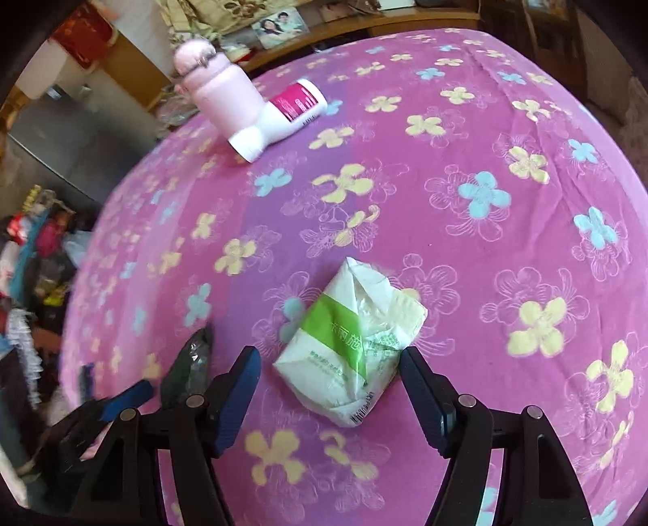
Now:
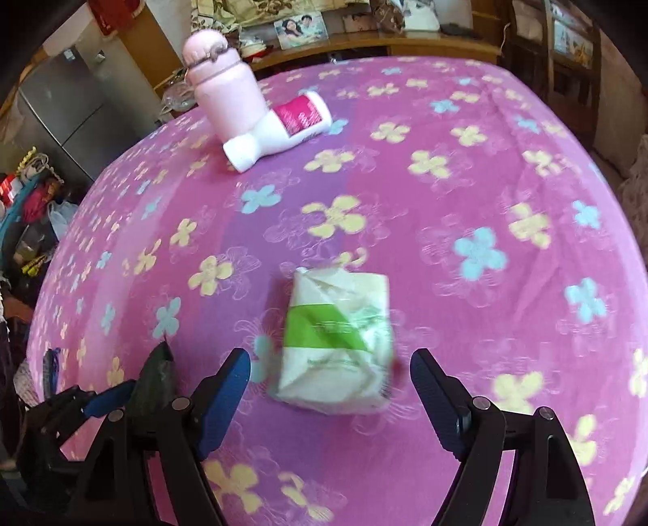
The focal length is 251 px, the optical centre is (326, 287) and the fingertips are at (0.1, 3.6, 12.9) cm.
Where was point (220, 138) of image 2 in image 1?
[225, 136]
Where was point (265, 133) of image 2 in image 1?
[268, 123]
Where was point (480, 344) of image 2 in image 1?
[499, 275]
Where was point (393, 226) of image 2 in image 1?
[399, 182]
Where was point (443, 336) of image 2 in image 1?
[461, 271]
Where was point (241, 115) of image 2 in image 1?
[241, 111]
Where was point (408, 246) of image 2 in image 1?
[415, 197]
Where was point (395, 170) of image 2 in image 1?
[394, 135]
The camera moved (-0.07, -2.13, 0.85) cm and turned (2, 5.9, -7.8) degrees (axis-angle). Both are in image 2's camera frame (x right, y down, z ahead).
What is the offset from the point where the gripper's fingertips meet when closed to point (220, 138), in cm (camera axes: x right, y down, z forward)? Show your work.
In image 1: (225, 136)
Lens distortion: too large to triangulate
Depth ≈ 23.4 cm
Right of the camera ≈ -12.3 cm
Down from the camera ≈ -17.4 cm
Offset = (right, down, depth) - fingertips = (-12.3, -17.4, 23.4) - (0.1, 3.6, 12.9) = (-12.4, -21.0, 10.5) cm
If I closed now, would that point be between the fingertips? no
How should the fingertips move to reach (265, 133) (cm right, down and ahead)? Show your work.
In image 1: (268, 123)
Lens distortion: too large to triangulate
Depth ≈ 20.4 cm
Right of the camera ≈ -5.9 cm
Down from the camera ≈ -14.9 cm
Offset = (right, down, depth) - fingertips = (-5.9, -14.9, 20.4) - (0.1, 3.6, 12.9) = (-6.0, -18.5, 7.5) cm
If I closed now, would that point be between the fingertips? no
